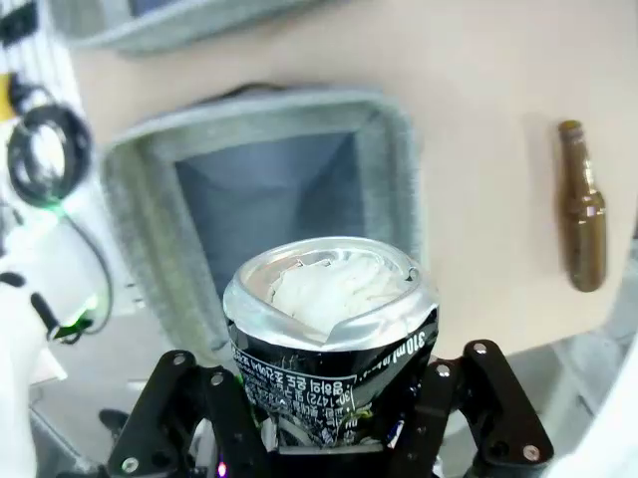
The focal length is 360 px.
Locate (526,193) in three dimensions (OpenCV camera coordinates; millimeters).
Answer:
(214, -54, 332)

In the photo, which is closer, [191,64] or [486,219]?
[191,64]

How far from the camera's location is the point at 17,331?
0.316 m

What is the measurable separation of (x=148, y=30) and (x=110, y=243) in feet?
1.354

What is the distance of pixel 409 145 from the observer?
22.1 centimetres

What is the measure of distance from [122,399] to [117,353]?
1.396ft

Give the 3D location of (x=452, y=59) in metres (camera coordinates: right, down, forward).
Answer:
(0.114, -0.161, 0.271)

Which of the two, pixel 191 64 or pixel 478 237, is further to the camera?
pixel 478 237

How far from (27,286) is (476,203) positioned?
53.6 centimetres

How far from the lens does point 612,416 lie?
62.0 cm

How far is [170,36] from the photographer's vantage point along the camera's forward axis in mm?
190

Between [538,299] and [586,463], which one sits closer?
[538,299]

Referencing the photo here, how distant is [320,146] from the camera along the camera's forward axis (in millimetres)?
298

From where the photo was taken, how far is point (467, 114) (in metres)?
0.295

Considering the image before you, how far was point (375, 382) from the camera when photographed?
0.300 feet

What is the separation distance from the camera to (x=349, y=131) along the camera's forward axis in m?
0.291

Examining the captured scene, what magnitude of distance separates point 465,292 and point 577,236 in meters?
0.143

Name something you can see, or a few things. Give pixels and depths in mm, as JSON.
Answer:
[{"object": "dark crushed can", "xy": [331, 330], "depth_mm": 95}]
